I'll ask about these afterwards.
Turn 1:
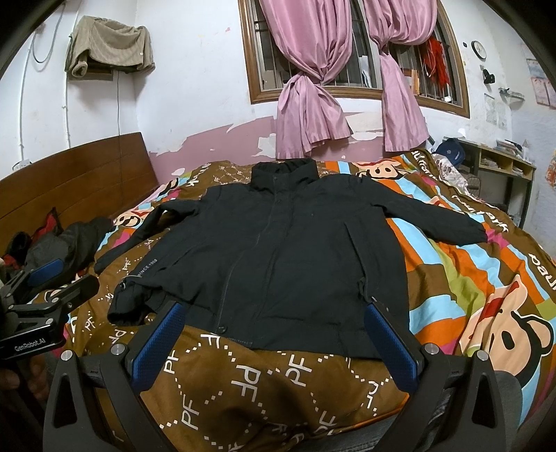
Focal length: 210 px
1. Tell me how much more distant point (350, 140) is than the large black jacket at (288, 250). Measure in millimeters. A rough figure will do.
922
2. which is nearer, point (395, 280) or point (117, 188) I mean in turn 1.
point (395, 280)
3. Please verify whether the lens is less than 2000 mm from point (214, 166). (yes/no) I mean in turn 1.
yes
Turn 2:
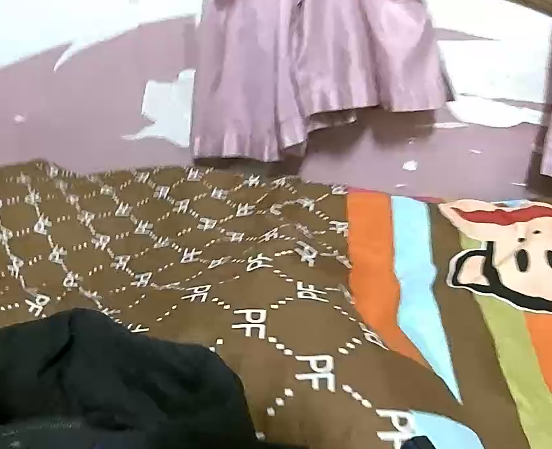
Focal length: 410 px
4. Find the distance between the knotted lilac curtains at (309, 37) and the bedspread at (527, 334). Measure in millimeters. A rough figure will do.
579
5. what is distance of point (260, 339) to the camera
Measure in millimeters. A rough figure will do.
299
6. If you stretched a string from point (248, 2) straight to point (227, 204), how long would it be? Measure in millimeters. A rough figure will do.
391
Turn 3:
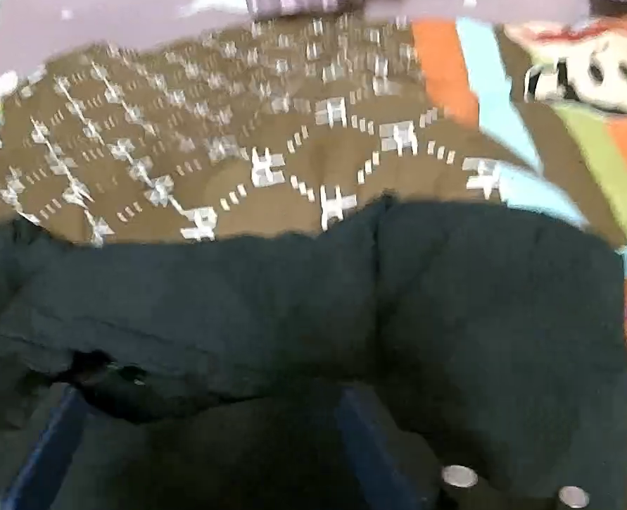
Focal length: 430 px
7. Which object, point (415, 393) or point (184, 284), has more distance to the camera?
point (184, 284)
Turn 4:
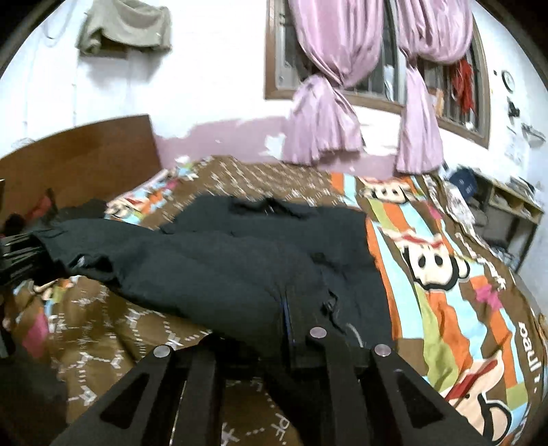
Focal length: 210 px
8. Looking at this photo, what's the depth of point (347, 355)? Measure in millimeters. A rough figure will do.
65
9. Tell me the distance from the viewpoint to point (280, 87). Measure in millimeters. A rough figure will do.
1088
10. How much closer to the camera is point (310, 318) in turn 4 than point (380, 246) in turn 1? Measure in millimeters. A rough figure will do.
268
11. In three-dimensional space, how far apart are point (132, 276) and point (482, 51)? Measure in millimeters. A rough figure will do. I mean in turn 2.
794
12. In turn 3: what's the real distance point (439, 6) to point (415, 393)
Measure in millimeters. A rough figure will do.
855
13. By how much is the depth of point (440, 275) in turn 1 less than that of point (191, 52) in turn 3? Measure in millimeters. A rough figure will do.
416
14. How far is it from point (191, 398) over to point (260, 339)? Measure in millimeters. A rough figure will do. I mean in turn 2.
118
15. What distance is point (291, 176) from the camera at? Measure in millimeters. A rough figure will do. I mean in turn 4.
1078
